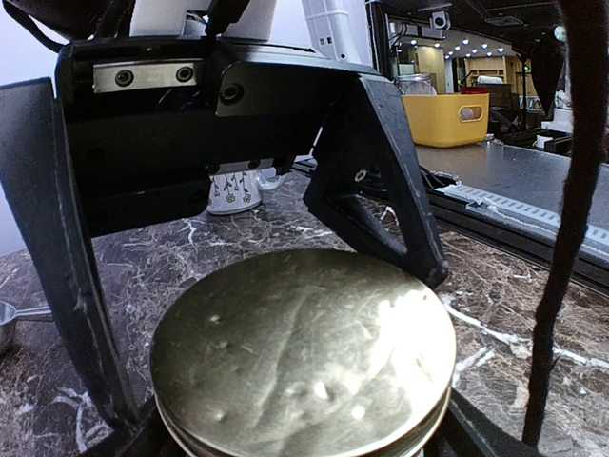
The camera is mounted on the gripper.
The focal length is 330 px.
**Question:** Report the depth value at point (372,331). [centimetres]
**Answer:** 7.8 cm

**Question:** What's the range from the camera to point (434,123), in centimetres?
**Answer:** 63.6 cm

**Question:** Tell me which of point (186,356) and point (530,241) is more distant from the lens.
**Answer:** Point (530,241)

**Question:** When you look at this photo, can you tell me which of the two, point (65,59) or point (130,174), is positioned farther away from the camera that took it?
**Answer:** Point (130,174)

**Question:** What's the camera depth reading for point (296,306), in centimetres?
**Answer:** 8.9 cm

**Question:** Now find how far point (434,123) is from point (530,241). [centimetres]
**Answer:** 46.0 cm

